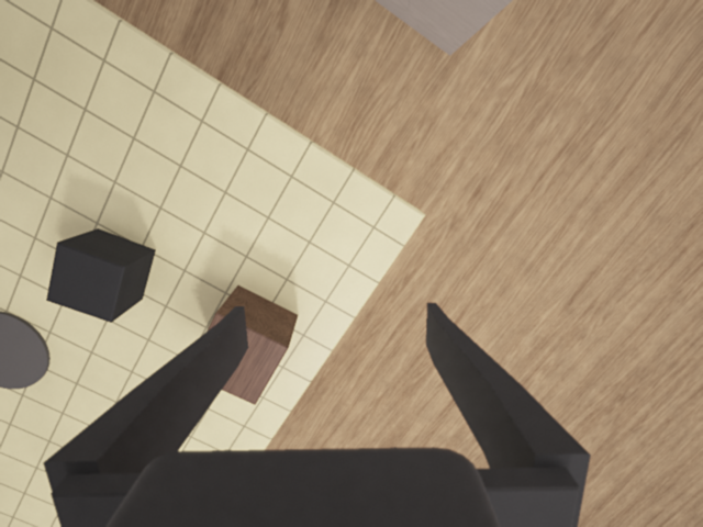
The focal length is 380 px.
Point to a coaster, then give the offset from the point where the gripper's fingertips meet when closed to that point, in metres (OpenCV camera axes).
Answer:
(21, 352), offset (-0.317, 0.058, 0.192)

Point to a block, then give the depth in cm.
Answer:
(99, 273), 29.8 cm

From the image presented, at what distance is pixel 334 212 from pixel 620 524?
176.2cm

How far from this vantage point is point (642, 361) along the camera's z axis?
1185 millimetres

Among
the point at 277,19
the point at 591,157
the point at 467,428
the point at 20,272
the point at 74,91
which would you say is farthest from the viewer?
the point at 467,428

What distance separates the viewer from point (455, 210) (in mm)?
1039

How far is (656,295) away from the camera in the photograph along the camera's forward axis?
1119 millimetres

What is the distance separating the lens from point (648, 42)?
0.921 m

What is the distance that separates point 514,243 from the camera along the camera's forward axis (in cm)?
106.8

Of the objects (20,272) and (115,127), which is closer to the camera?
(115,127)

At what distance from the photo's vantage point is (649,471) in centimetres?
131.6

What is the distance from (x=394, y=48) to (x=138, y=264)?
2.772 ft

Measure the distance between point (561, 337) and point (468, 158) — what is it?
62.5 centimetres

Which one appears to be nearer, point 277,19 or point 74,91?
point 74,91

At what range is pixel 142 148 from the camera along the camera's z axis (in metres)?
0.320

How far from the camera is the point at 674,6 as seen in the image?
898 millimetres

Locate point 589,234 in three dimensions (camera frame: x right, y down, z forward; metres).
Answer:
(0.667, -0.082, 1.062)

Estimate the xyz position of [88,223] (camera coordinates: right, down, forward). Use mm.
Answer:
(-235, -36, 339)

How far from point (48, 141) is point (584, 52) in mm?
1105
